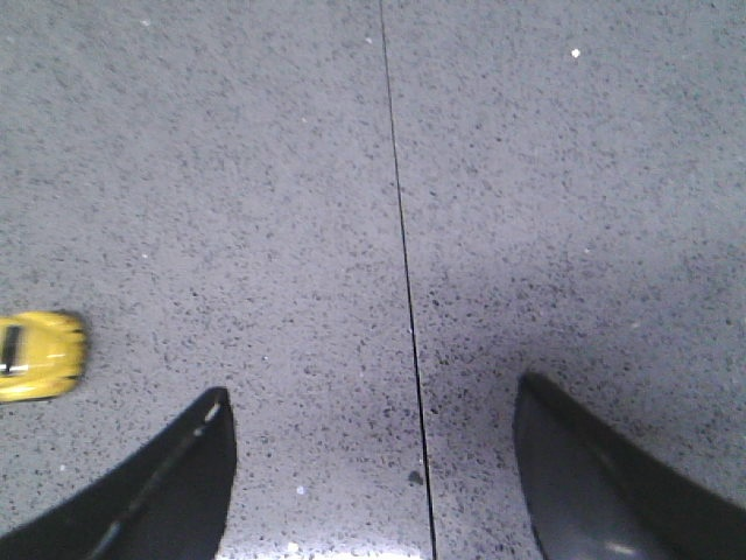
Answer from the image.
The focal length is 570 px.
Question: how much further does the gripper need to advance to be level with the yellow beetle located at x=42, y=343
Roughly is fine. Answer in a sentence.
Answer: In the gripper's forward direction, the gap from the tips to the yellow beetle located at x=42, y=343 measures 17 centimeters.

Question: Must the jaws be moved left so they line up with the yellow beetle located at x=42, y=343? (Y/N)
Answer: Y.

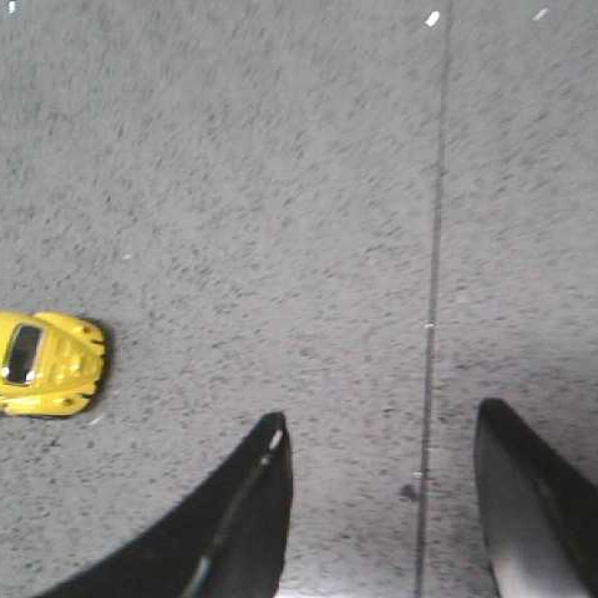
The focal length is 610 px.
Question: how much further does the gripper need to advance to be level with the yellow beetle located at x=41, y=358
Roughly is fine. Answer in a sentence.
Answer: In the gripper's forward direction, the gap from the tips to the yellow beetle located at x=41, y=358 measures 14 centimeters.

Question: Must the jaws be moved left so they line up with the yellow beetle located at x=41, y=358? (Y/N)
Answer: Y.

